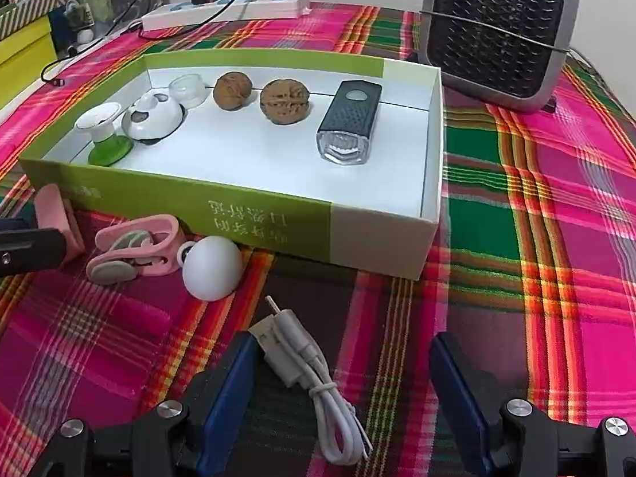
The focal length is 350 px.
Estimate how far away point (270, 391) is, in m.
0.12
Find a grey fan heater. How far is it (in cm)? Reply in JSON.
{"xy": [498, 22], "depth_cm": 19.4}
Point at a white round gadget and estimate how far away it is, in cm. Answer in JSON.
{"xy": [153, 117], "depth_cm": 19.4}
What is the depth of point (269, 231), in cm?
13.8
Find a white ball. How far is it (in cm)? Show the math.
Pixel: (212, 266)
Edge pixels: (203, 237), (221, 299)
Size in pixels = sqrt((221 - 203)^2 + (299 - 237)^2) = 65 px
Real size ≈ 2.4 cm
Distance from the camera = focal length * real size / size in pixels = 350 * 2.4 / 65 = 12.9 cm
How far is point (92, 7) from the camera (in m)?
0.39
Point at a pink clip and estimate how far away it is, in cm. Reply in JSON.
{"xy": [54, 208], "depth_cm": 13.5}
